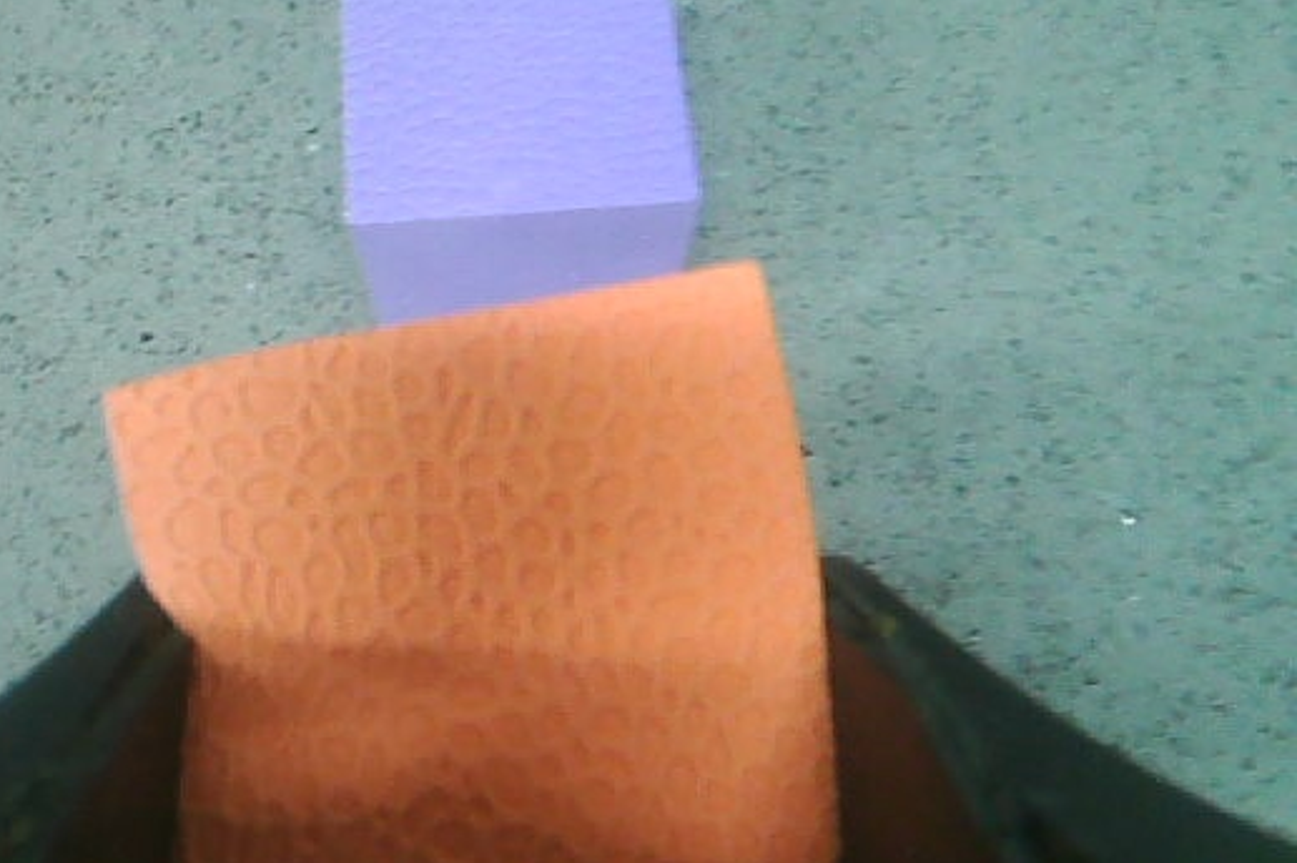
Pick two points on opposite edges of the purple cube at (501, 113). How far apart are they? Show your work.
Physical size ≈ 6.0 cm
Endpoints: (345, 137), (682, 86)
Size in the image = √((682 − 345)² + (137 − 86)²) = 341 px
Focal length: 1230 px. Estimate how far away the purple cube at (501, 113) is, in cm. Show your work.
Depth = focal length × physical size ÷ size in the image = 1230 × 6.0 ÷ 341 = 21.6 cm
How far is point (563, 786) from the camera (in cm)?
10.0
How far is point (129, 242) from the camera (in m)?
0.276
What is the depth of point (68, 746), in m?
0.081
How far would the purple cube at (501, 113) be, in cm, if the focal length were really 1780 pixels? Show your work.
Depth = focal length × physical size ÷ size in the image = 1780 × 6.0 ÷ 341 = 31.3 cm
